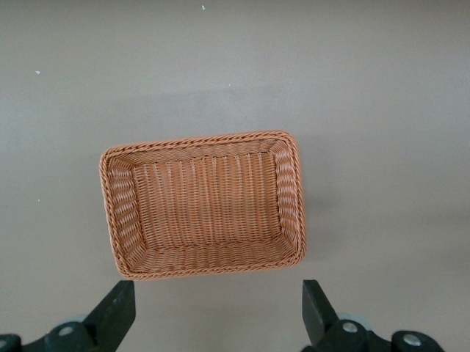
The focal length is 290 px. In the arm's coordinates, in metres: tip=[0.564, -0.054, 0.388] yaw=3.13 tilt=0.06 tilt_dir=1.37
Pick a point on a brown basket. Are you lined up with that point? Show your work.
Brown basket: pixel (198, 139)
Going straight down, the gripper lands at: (234, 182)
Error right in the image ≈ -0.057 m
Error up in the image ≈ 0.083 m
Image right, in the arm's axes = (cos(yaw), sin(yaw)) = (cos(3.13), sin(3.13)) = (-1.000, 0.012)
Image up, in the arm's axes = (-sin(yaw), cos(yaw)) = (-0.012, -1.000)
Move = error right × image right + error up × image up = -0.057 × (-1.000, 0.012) + 0.083 × (-0.012, -1.000) = (0.056, -0.084) m
Goal = tip + move = (0.564, -0.054) + (0.056, -0.084) = (0.620, -0.138) m
Length of the move = √(0.056² + (-0.084)²) = 0.101 m
Lined up (within 0.02 m)? 0.101 ≥ 0.02, so no
